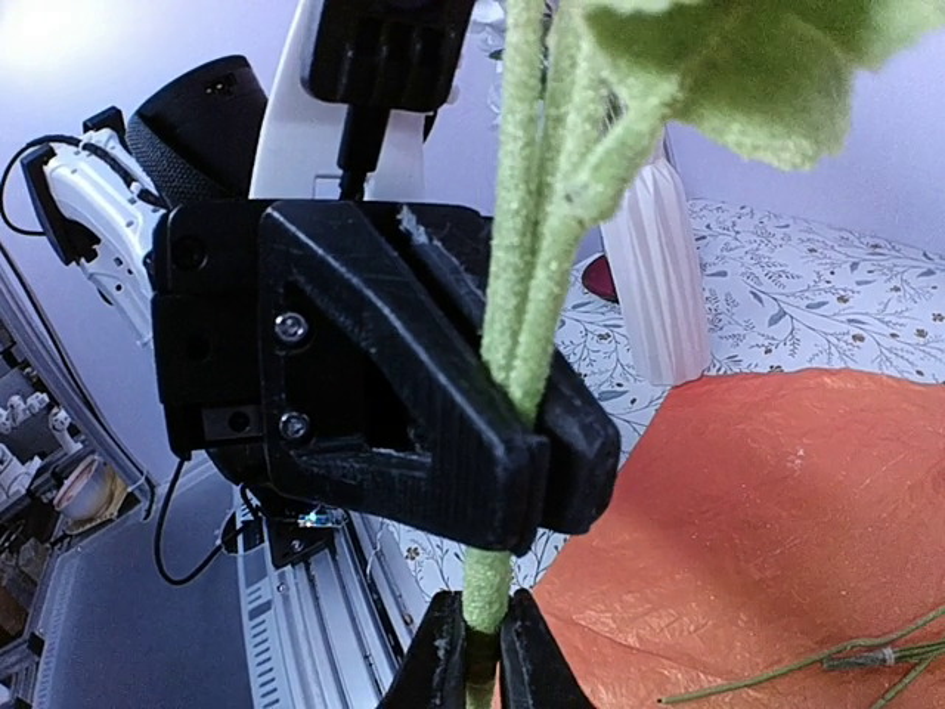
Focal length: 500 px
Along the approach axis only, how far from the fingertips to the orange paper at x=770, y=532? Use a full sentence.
In the gripper's forward direction, the gap from the tips to the orange paper measures 5.8 in.
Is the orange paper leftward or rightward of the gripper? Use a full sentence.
In the photo, the orange paper is found to the right of the gripper.
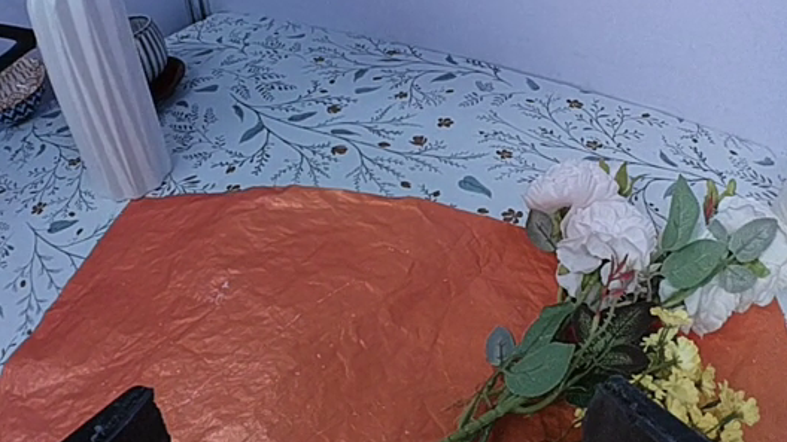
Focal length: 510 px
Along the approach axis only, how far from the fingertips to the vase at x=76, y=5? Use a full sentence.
In the gripper's forward direction, the gap from the tips to the vase at x=76, y=5 measures 10.6 in.
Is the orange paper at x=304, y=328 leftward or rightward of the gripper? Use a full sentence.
In the photo, the orange paper is found to the left of the gripper.
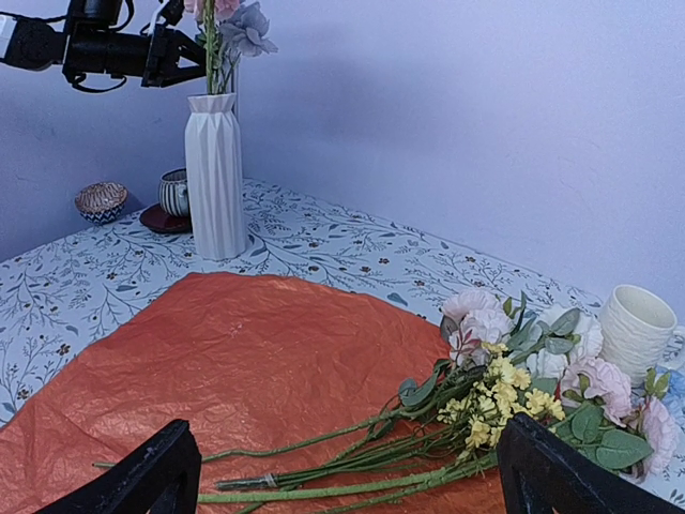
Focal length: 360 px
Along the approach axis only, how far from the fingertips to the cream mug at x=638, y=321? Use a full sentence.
In the gripper's forward direction, the gap from the tips to the cream mug at x=638, y=321 measures 6.5 in.
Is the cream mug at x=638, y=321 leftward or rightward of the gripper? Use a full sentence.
In the photo, the cream mug at x=638, y=321 is found to the right of the gripper.
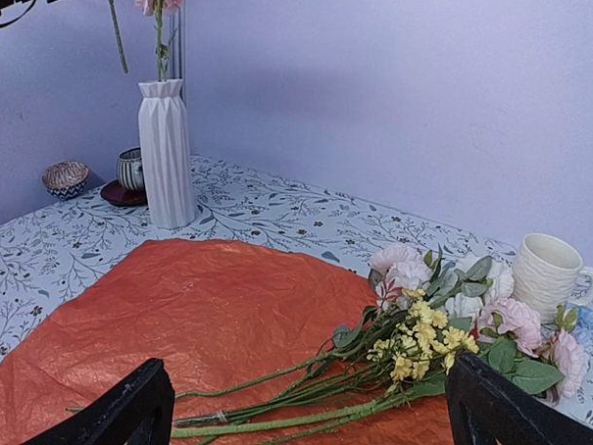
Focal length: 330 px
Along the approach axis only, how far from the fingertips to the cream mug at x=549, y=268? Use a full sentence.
In the gripper's forward direction, the gap from the tips to the cream mug at x=549, y=268 measures 7.4 in.
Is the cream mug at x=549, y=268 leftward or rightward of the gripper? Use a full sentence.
In the photo, the cream mug at x=549, y=268 is found to the right of the gripper.
